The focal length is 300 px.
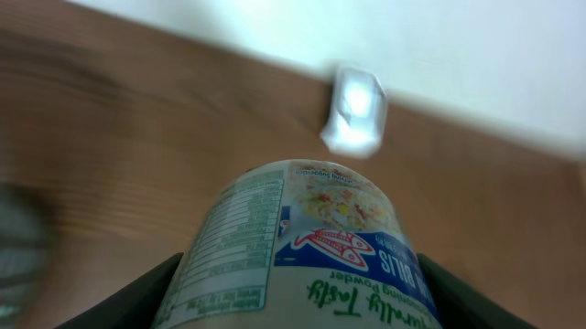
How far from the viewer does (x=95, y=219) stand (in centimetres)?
39.8

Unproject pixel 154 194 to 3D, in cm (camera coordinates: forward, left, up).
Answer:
(43.3, 20.6, -4.3)

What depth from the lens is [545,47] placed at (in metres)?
0.498

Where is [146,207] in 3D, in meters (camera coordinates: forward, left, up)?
(0.424, 0.213, -0.062)

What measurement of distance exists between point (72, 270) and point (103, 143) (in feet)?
0.571

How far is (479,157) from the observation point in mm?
712

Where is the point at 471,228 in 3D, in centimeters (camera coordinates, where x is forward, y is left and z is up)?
(63.8, -38.0, -13.6)

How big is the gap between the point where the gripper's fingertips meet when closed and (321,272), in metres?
0.046

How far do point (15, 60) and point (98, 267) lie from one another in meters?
0.315

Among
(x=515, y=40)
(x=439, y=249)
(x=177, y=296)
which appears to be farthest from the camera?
(x=439, y=249)

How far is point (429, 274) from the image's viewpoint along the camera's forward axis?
0.078 m

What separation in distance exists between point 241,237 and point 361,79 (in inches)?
19.90

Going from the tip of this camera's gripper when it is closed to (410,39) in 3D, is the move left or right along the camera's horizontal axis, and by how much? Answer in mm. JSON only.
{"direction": "right", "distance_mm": 196}

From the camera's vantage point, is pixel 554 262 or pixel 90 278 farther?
pixel 554 262

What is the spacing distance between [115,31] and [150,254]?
1.182ft

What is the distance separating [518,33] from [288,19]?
1.216 ft

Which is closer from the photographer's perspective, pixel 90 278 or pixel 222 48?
pixel 90 278

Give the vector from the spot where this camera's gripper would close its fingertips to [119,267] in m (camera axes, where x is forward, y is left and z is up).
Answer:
(0.297, 0.233, -0.103)

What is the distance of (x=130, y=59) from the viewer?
474 mm

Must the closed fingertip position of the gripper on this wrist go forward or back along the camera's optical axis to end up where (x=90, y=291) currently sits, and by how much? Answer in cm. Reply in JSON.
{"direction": "forward", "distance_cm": 27.9}

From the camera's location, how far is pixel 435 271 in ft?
0.256

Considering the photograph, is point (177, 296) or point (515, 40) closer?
point (177, 296)

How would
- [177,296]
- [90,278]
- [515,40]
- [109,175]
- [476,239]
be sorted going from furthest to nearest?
[476,239] → [515,40] → [109,175] → [90,278] → [177,296]

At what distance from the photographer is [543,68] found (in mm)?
547

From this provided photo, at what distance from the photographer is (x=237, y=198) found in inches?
2.81

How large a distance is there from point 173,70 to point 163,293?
490 millimetres

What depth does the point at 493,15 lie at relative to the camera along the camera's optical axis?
44.3cm
